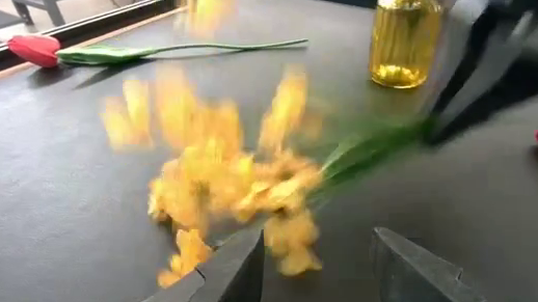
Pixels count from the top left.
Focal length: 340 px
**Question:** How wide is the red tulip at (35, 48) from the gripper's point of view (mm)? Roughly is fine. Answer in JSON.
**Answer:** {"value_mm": 30}

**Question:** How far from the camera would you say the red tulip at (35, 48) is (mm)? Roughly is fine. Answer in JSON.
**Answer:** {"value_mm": 367}

